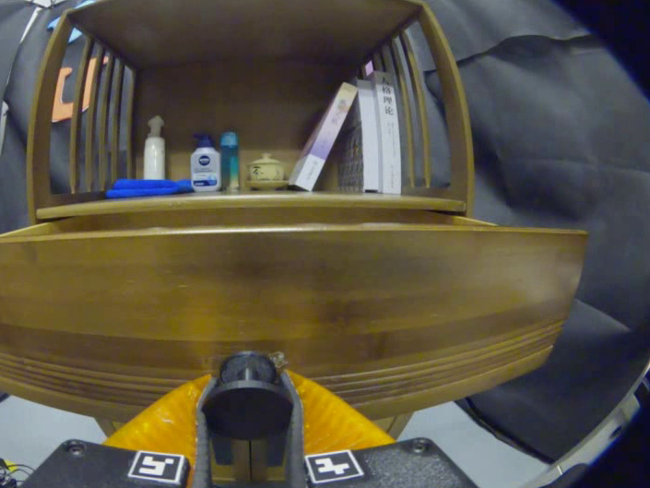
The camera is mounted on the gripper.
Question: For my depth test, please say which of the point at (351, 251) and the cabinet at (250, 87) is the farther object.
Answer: The cabinet at (250, 87)

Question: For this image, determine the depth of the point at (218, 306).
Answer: 12.1 centimetres

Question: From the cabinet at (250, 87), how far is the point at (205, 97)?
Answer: 10.5 centimetres

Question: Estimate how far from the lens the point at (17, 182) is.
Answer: 62.9 centimetres

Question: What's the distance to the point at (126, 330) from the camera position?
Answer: 11.2 centimetres

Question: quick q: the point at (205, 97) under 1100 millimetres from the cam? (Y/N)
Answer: Y

